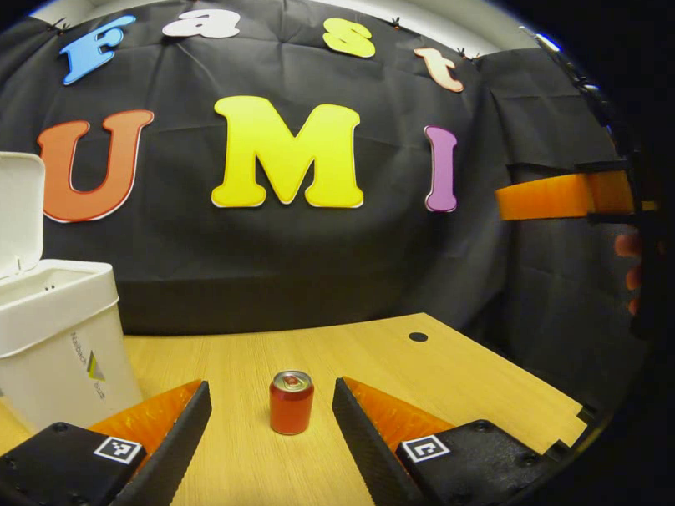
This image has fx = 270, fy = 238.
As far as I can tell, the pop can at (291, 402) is 275 millimetres from the camera.
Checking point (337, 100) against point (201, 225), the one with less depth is point (201, 225).
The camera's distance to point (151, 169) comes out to 424 millimetres.
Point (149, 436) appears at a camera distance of 58 millimetres.
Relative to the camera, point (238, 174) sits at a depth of 496 millimetres.
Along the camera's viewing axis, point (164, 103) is 417 millimetres out.
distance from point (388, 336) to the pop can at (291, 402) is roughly 403 millimetres
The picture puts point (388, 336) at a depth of 634 millimetres.
